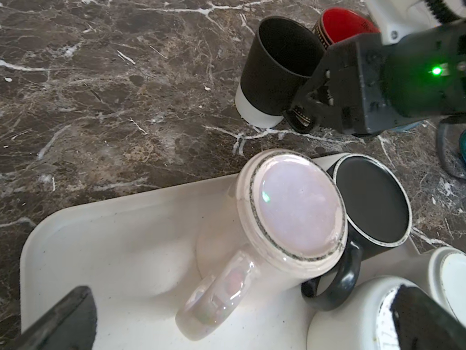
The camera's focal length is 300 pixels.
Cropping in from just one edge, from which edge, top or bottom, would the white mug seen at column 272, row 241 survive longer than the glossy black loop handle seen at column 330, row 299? bottom
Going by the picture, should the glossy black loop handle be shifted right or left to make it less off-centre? left
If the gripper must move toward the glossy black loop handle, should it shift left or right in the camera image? right
